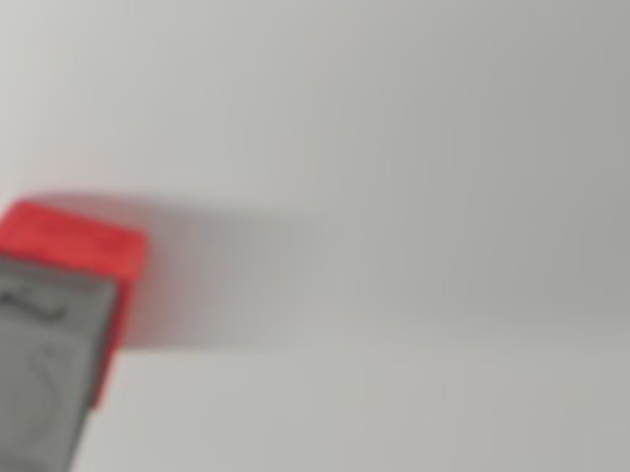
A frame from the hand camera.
**Question:** Farther one, the grey cube @ column 5, row 376 or the surface at column 279, row 341?
**Answer:** The surface at column 279, row 341

**Question:** From this vantage point, how far off is the matte white worktop @ column 521, row 47 (m)?
**Answer:** 0.419 m

**Question:** How long would a straight line from the surface at column 200, row 211 to the grey cube @ column 5, row 376 be (m)?
**Answer:** 0.120 m

**Question:** So how far away from us is the surface at column 585, row 341 in this picture (m)?
**Answer:** 0.455 m

**Question:** Estimate, in the real 3D scene, the distance from the matte white worktop @ column 521, row 47 to the red cube @ column 71, row 240. (in m)
**Answer:** 0.182 m

**Question:** i need the depth for the red cube @ column 71, row 240
(in m)
**Answer:** 0.411 m

**Question:** What's the camera depth reading for the surface at column 207, row 135 (m)?
**Answer:** 0.425 m

